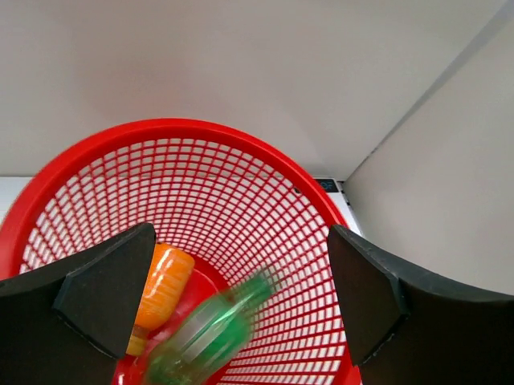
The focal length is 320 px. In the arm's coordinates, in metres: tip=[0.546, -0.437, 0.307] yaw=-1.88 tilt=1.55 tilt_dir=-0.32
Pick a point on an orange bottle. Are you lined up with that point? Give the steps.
Orange bottle: at (161, 289)
Going straight down, the gripper lands at: (145, 348)
Gap right in the image ≈ 0.002 m
Gap up in the image ≈ 0.057 m
Image right, in the arm's axes = (cos(yaw), sin(yaw)) = (cos(-1.88), sin(-1.88)) = (-0.304, -0.953)
Image up, in the arm's axes = (-sin(yaw), cos(yaw)) = (0.953, -0.304)
Move = gap right × image right + gap up × image up = 0.002 × (-0.304, -0.953) + 0.057 × (0.953, -0.304) = (0.054, -0.019) m
Goal = tip + move = (0.546, -0.437) + (0.054, -0.019) = (0.600, -0.456) m
Length of the move = √(0.054² + (-0.019)²) = 0.057 m
Lined up (within 0.02 m)? 0.057 ≥ 0.02, so no
